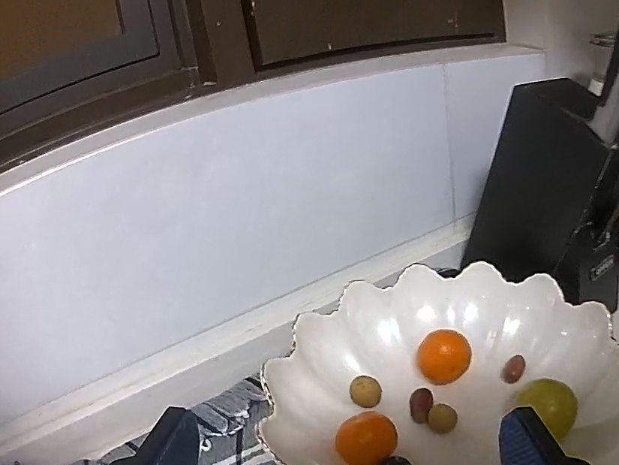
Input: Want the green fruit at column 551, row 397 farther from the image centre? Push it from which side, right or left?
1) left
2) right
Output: 1)
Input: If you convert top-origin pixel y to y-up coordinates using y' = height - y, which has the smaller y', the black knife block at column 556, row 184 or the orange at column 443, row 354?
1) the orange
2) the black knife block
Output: 1)
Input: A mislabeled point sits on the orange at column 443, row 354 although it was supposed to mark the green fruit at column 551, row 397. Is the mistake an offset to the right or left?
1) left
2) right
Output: 1)
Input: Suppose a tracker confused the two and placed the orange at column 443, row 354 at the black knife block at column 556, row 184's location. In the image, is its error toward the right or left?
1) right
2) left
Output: 1)
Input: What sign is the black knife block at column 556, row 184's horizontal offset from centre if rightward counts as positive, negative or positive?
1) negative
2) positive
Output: 2)
